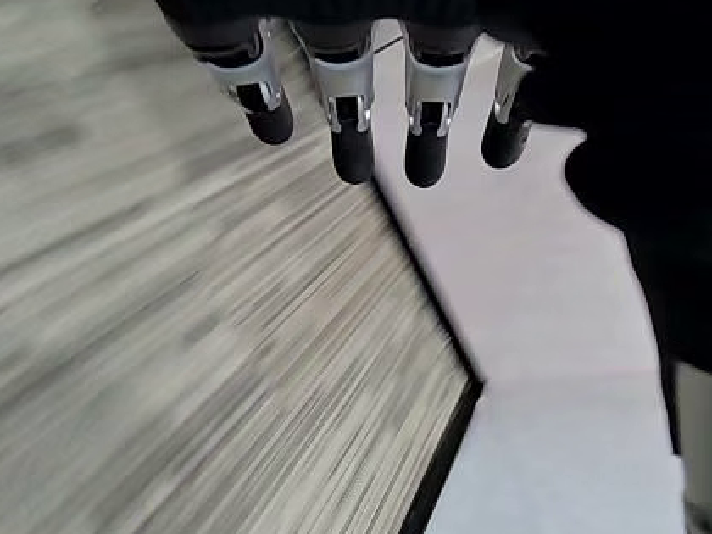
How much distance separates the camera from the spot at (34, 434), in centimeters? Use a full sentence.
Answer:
The range from the camera to the spot at (34, 434) is 56.5 cm.
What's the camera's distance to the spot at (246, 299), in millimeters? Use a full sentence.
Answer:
The z-distance from the camera to the spot at (246, 299) is 768 mm.
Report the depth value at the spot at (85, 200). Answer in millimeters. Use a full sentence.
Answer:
From where the picture was taken, the spot at (85, 200) is about 656 mm away.
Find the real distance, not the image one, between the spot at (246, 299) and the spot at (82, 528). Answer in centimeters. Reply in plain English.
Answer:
Straight-line distance, the spot at (246, 299) to the spot at (82, 528): 31.8 cm.
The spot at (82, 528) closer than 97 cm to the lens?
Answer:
yes
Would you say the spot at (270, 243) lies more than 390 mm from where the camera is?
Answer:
yes
